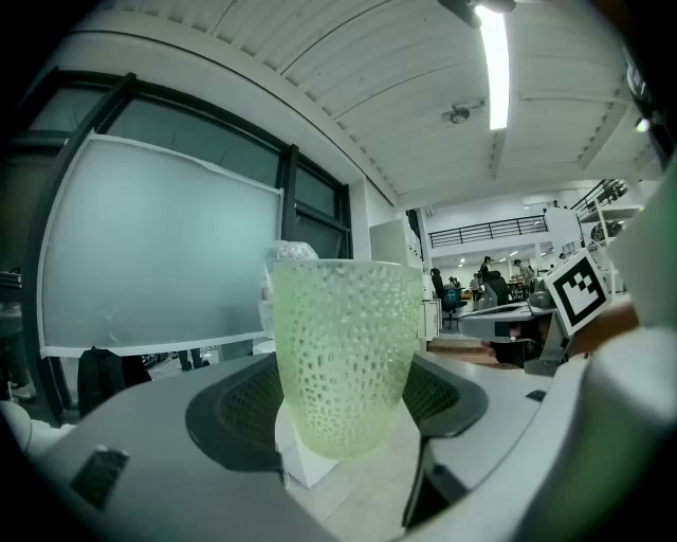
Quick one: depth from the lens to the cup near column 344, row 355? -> 2.3 inches.
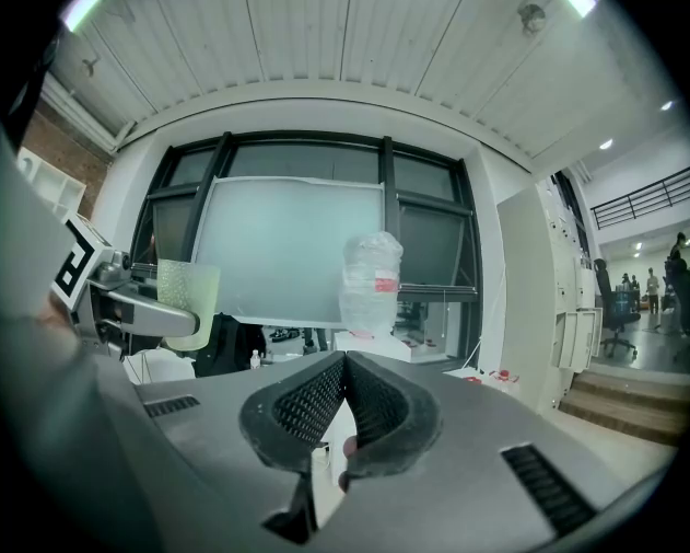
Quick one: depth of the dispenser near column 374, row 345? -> 25.2 inches.
